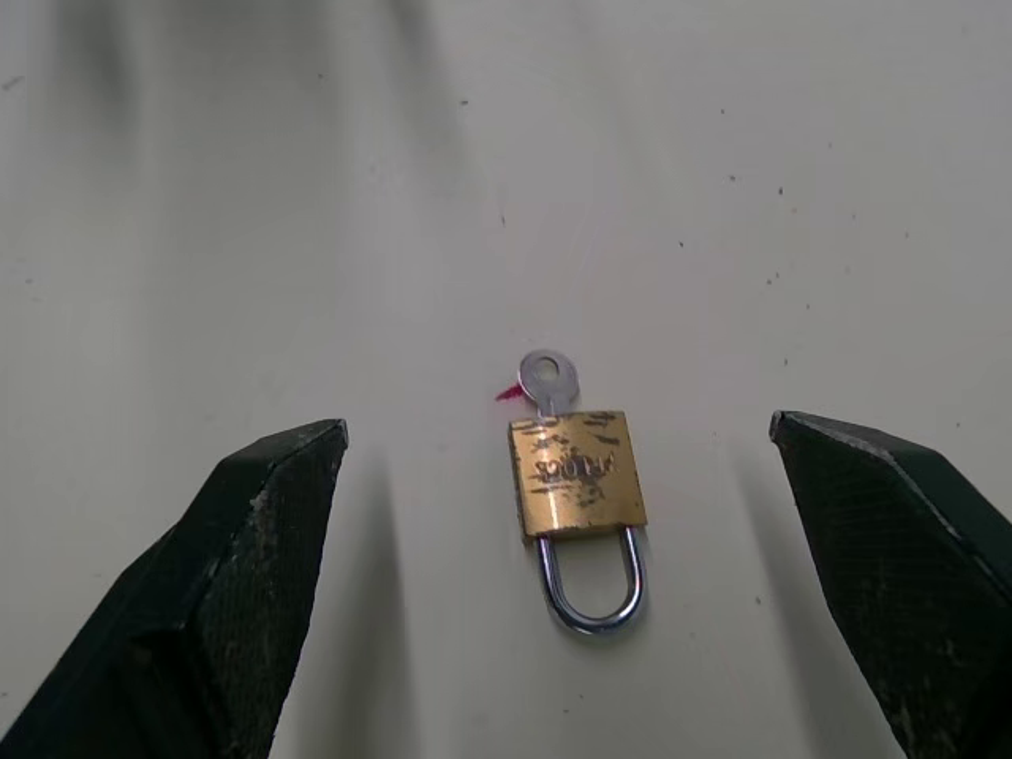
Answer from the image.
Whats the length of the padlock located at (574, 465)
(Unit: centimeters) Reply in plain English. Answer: At its longest, the padlock located at (574, 465) measures roughly 5.9 centimeters.
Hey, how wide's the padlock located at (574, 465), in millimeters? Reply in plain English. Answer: The real width of the padlock located at (574, 465) is roughly 24 millimeters.
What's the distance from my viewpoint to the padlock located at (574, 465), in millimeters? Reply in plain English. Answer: The padlock located at (574, 465) sits 120 millimeters from the camera.
